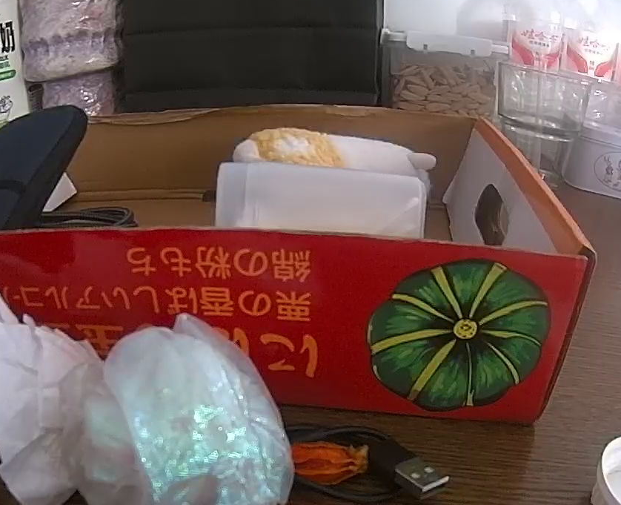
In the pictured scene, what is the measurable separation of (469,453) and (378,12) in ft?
1.38

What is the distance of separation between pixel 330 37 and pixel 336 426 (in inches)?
16.35

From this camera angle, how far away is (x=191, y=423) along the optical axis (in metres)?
0.12

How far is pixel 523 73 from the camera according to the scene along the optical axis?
0.50 metres

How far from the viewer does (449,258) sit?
0.528 feet

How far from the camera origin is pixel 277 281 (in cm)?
17.2

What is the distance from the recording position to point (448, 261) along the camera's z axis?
16.1 centimetres

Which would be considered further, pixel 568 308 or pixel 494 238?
pixel 494 238

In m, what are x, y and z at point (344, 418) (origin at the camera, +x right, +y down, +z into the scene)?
(0.012, 0.059, 0.191)

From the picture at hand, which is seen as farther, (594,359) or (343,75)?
(343,75)

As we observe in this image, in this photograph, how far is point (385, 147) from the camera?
33.5 cm

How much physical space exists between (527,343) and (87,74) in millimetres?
550

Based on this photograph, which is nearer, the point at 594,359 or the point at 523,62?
the point at 594,359

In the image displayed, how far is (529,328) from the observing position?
168mm

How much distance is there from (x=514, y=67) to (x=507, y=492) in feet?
1.46

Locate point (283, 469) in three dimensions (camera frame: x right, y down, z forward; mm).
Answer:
(-7, 52, 125)

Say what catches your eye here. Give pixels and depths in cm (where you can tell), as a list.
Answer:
- glittery bag (195, 431): 11.5 cm
- zipped case (10, 179): 24.2 cm
- plush toy (306, 150): 30.2 cm
- cardboard box (232, 328)
- plastic container (321, 202): 21.7 cm

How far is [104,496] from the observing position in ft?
0.37
